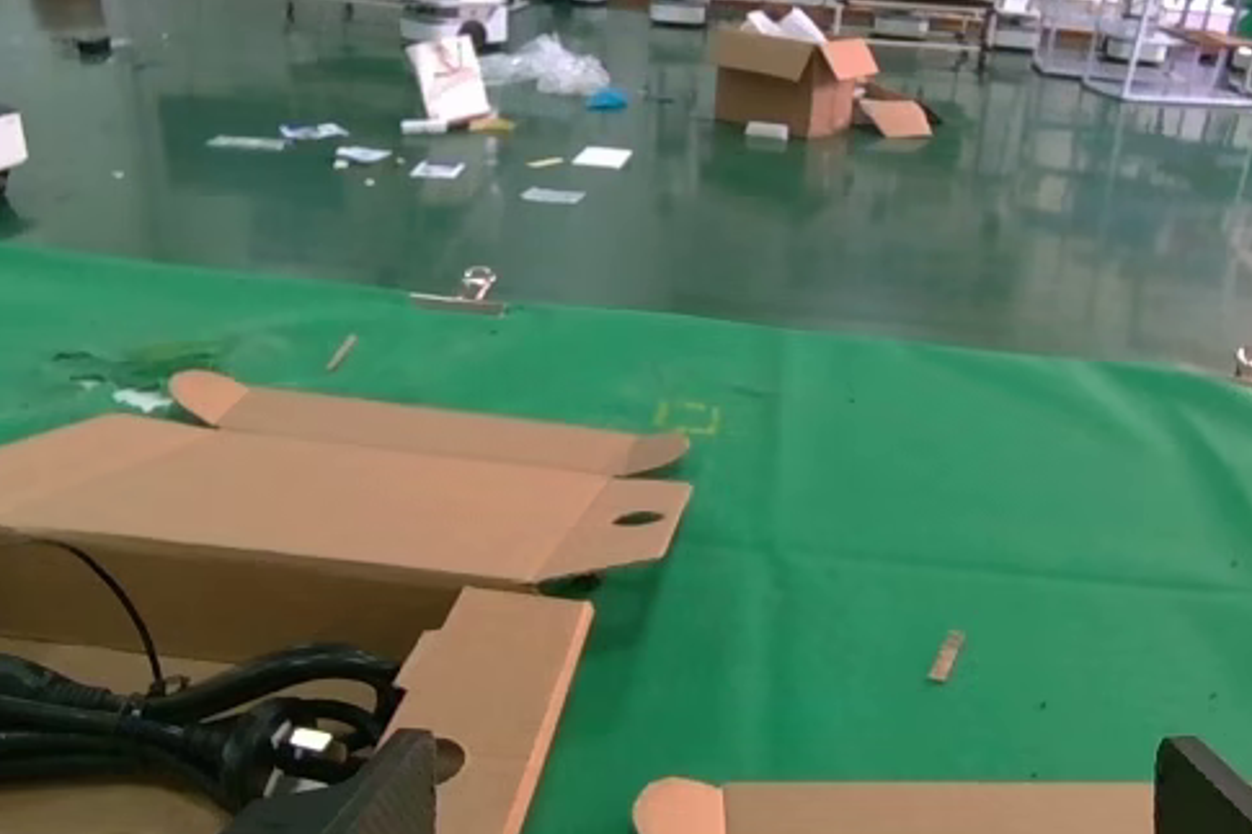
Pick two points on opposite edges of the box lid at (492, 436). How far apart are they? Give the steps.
Actual size ≈ 29.3 cm
Opposite edges: (172, 395), (673, 460)
Apparent size = √((673 − 172)² + (460 − 395)²) = 505 px
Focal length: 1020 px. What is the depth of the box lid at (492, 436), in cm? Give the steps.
Distance = focal length × actual size ÷ apparent size = 1020 × 29.3 ÷ 505 = 59.2 cm
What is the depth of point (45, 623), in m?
0.409
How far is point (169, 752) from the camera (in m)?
0.348
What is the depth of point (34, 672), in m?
0.368
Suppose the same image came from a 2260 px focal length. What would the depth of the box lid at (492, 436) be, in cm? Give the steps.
Distance = focal length × actual size ÷ apparent size = 2260 × 29.3 ÷ 505 = 131.1 cm
